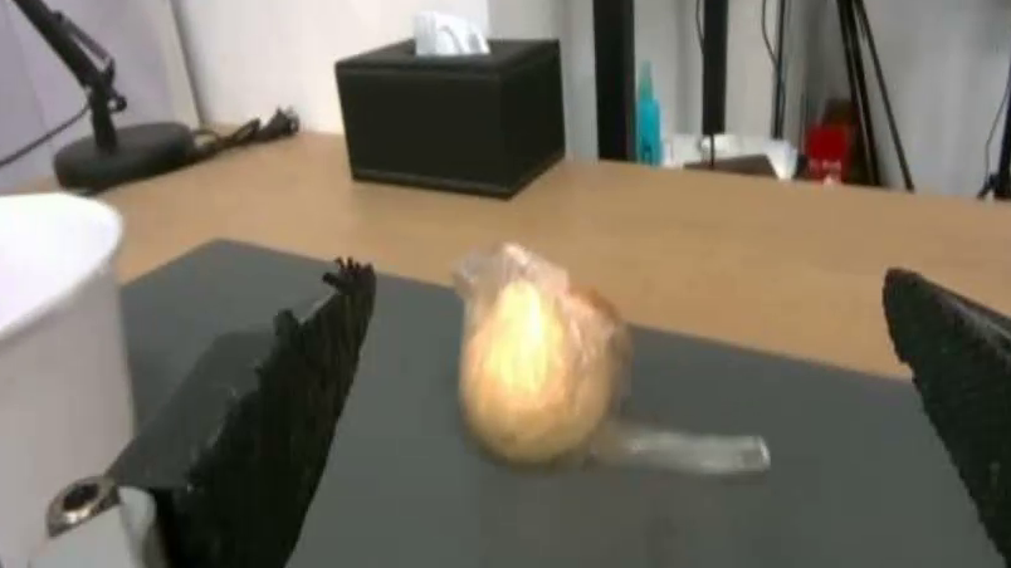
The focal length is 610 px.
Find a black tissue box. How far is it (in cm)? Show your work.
Position in the image: (452, 123)
Edge pixels: (343, 118), (562, 118)
Apparent size = 562 - 343 = 219 px
Physical size ≈ 22.4 cm
Depth = focal length * physical size / apparent size = 610 * 22.4 / 219 = 62.4 cm
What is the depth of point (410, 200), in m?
0.596
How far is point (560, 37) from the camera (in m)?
0.813
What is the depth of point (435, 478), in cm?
29.3
